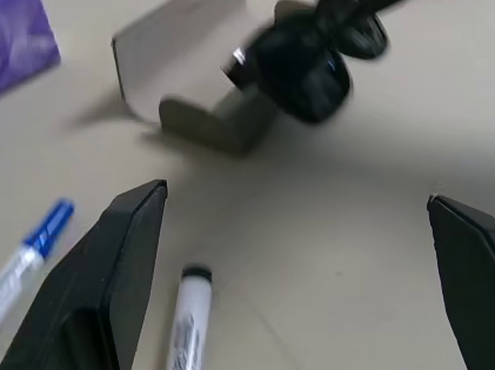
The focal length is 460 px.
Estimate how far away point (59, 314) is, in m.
0.07
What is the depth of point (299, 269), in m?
0.22
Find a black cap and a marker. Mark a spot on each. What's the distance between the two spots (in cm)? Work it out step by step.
Black cap: at (201, 271), depth ≈ 20.6 cm
Marker: at (193, 301), depth ≈ 19.4 cm
Gap in the image plane ≈ 1.0 cm
Depth gap = 20.6 − 19.4 = 1.2 cm
Distance = √(gap in the image plane² + depth gap²) = √(1.0² + 1.2²) = 1.6 cm
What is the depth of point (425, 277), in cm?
21.9
